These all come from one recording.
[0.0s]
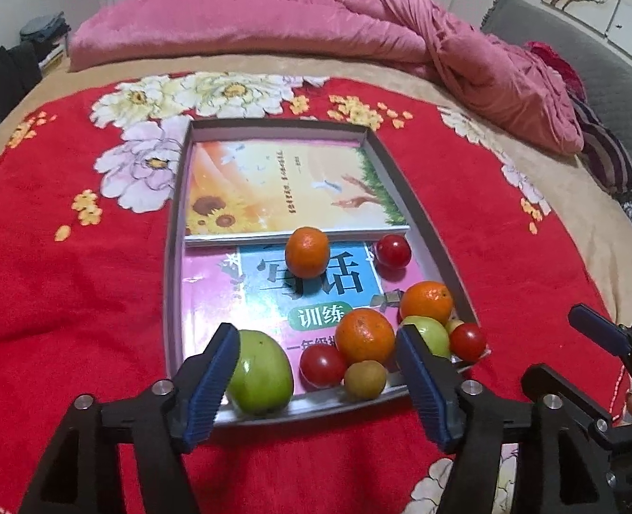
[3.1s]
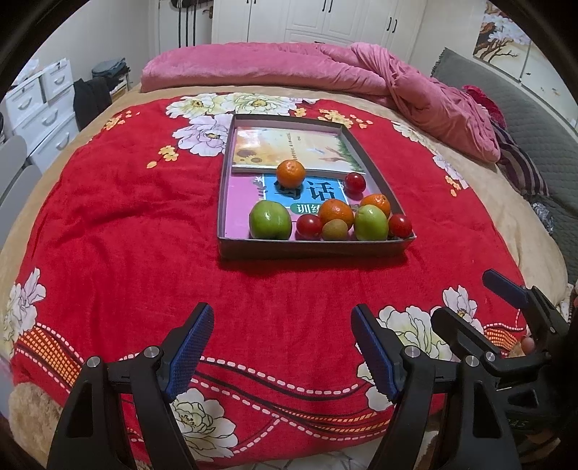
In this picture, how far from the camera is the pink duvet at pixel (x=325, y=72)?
596 mm.
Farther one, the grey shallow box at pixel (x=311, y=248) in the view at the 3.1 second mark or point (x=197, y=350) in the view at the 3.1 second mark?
The grey shallow box at pixel (x=311, y=248) in the view at the 3.1 second mark.
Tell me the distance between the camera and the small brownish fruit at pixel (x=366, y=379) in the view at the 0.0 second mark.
163 mm.
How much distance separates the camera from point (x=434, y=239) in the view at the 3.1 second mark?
280 mm.
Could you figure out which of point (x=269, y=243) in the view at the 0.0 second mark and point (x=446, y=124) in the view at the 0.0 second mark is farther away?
Point (x=446, y=124) in the view at the 0.0 second mark.
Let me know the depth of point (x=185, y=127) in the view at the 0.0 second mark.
313 mm.
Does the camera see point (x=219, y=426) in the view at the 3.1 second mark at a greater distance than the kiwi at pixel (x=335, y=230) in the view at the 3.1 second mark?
No.
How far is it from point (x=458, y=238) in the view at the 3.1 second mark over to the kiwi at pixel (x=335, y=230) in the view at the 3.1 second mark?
254 mm.
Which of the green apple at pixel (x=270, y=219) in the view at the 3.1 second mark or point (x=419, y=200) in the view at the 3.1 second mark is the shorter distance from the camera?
The green apple at pixel (x=270, y=219) in the view at the 3.1 second mark.
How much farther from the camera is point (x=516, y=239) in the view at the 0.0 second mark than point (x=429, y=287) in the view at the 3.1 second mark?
88 mm.
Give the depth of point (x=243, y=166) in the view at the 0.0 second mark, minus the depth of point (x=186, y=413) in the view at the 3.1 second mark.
148 mm.
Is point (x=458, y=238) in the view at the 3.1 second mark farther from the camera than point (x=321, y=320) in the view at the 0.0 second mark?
Yes.
